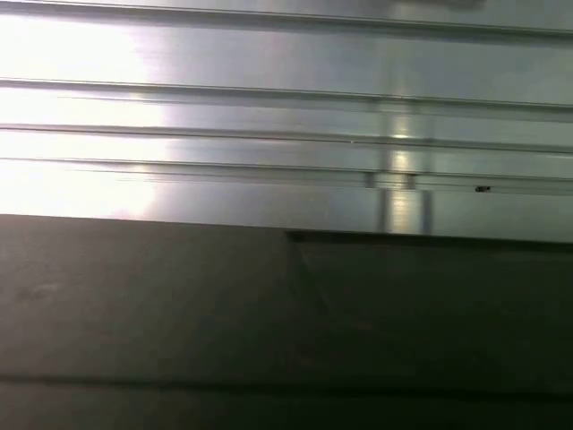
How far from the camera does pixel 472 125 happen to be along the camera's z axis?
0.196 metres

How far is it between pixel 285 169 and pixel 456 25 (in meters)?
0.118

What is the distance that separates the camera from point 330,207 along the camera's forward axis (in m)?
0.203

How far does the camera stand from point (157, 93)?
19.0 centimetres

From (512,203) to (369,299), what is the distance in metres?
0.118

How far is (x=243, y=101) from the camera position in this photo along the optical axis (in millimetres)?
190

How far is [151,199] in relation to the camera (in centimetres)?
19.9

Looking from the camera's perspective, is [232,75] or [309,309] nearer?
[309,309]

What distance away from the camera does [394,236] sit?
20.7 cm

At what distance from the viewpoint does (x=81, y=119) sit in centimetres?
19.3

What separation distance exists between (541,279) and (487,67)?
0.113 meters

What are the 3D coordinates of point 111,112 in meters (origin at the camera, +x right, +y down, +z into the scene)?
(-0.094, -0.058, 0.192)

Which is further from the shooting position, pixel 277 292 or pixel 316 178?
pixel 316 178

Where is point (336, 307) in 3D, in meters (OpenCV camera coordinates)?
(0.021, 0.037, 0.147)

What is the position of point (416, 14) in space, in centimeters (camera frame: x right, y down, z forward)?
(6.9, -10.7, 18.4)

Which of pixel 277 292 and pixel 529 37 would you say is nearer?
pixel 277 292

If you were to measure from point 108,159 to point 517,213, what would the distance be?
0.773ft

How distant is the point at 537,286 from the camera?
163 millimetres

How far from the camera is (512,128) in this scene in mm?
197

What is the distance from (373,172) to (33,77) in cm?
19.1

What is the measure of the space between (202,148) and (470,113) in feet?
0.487
